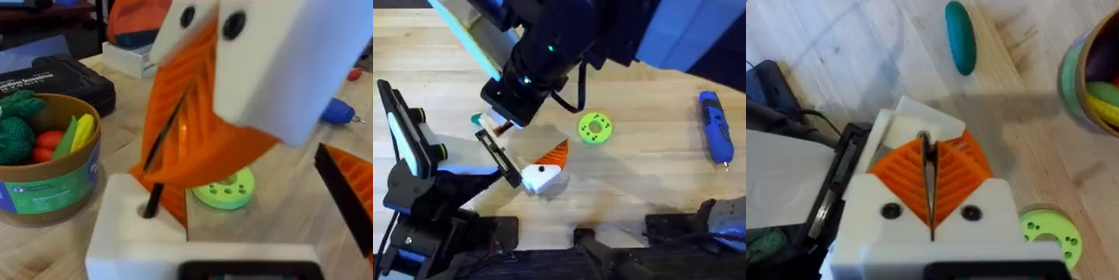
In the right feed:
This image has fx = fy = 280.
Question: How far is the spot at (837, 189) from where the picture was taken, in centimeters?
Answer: The camera is 20.1 centimeters from the spot at (837, 189).

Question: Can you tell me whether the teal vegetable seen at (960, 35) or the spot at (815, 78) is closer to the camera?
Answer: That would be the teal vegetable seen at (960, 35).

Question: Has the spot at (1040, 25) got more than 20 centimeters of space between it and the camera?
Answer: yes

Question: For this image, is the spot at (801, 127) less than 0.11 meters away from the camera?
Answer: no

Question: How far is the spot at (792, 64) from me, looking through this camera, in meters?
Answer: Somewhere near 0.396 meters.

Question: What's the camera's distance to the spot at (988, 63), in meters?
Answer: 0.369 meters, roughly.

